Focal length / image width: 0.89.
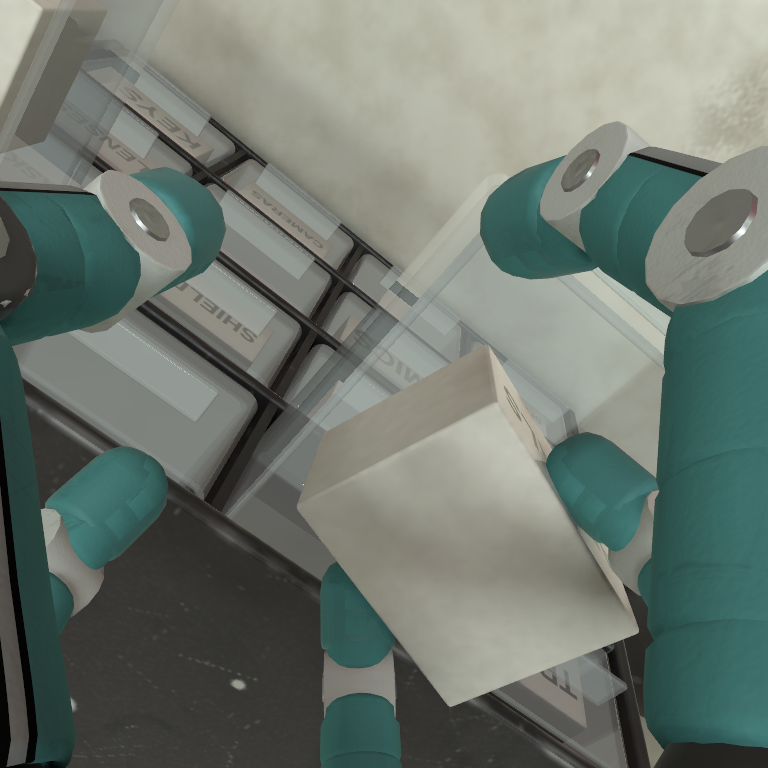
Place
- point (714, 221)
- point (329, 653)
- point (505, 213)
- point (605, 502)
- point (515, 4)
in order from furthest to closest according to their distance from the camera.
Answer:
point (515, 4), point (329, 653), point (605, 502), point (505, 213), point (714, 221)

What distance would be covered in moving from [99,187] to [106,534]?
0.076 meters

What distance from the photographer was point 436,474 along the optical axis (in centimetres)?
14.2

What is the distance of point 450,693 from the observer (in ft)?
0.542

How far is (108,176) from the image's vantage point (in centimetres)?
8.9

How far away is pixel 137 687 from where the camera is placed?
25.2 cm

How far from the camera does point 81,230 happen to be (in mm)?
77

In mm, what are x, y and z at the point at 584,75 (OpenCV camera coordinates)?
(119, -182, 406)

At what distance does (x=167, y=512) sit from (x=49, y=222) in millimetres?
152

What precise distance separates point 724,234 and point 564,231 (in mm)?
35

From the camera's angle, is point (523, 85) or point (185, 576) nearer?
point (185, 576)

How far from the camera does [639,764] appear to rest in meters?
0.266

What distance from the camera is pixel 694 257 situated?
0.214 ft

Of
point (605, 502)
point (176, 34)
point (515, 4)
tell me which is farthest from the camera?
point (176, 34)

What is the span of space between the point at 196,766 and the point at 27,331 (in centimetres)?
25.5

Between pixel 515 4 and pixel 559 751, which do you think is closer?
pixel 559 751

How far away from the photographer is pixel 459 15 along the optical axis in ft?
1.314

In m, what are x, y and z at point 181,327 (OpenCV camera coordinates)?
(-0.079, -0.022, 0.268)

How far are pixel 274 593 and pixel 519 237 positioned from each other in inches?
6.09

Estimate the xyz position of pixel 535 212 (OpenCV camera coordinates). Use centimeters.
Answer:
(2.3, -2.6, 10.3)

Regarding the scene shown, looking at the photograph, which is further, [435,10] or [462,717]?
[435,10]

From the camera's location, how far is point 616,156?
0.089m

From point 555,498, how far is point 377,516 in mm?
38
